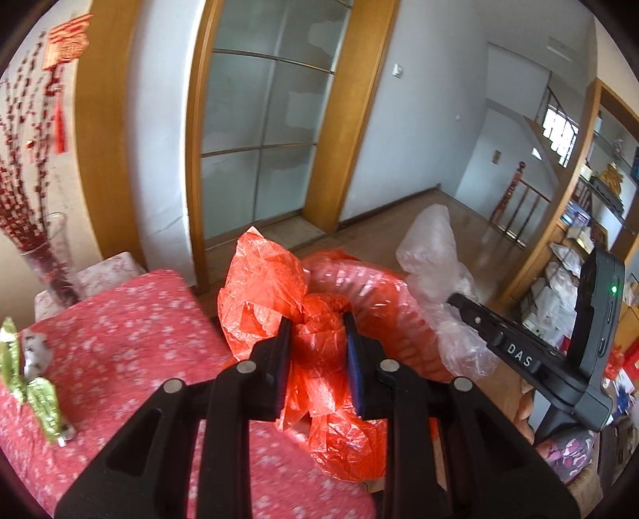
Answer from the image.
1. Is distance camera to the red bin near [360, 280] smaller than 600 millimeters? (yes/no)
Yes.
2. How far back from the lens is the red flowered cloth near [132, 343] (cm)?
20 centimeters from the camera.
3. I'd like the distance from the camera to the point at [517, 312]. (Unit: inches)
The depth is 55 inches.
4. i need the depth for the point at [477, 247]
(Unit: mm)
The camera is 2325 millimeters from the point at [477, 247].
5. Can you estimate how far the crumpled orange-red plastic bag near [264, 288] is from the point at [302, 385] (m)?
That's roughly 0.05 meters.
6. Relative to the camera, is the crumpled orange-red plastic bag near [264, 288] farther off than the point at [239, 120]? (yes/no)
No.
